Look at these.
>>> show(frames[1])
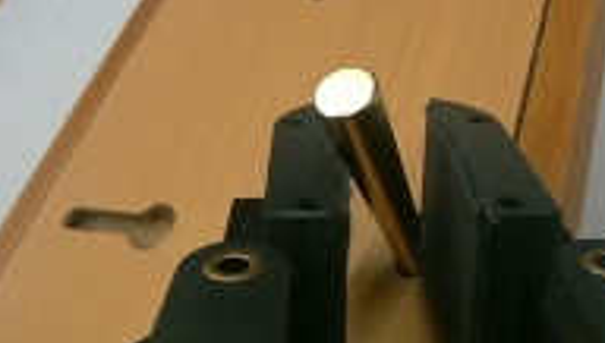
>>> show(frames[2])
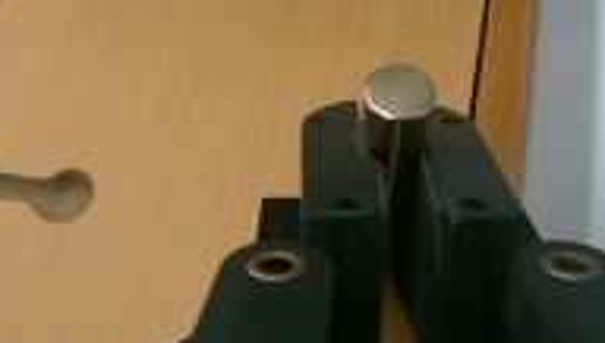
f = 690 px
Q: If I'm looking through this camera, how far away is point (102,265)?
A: Somewhere near 10.3 centimeters.
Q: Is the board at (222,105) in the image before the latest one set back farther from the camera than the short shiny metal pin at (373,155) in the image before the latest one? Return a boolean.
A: True
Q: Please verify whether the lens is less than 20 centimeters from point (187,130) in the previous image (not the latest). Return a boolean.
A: True
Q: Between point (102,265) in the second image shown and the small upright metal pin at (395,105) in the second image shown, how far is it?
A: My estimate is 5.0 centimeters.
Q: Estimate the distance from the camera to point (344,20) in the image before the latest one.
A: Roughly 15.5 centimeters.
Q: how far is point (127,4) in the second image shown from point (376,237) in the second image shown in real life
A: About 8.5 centimeters.
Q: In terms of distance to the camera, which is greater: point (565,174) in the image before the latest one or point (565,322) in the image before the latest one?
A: Farther: point (565,174) in the image before the latest one
